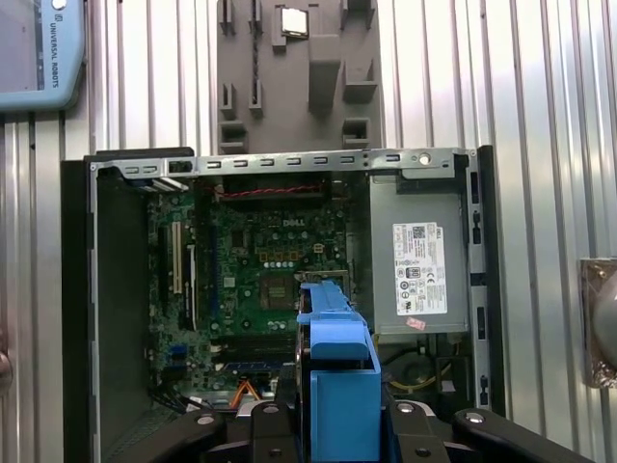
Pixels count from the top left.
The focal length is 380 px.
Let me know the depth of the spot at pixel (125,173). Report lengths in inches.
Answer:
around 12.4 in
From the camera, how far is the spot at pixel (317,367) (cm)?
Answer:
around 12.3 cm
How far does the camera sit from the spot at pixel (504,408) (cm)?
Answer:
around 30.4 cm
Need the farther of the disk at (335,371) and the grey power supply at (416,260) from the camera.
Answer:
the grey power supply
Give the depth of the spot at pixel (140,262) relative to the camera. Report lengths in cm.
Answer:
around 43.7 cm
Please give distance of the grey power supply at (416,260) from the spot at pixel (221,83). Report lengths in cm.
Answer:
around 33.9 cm
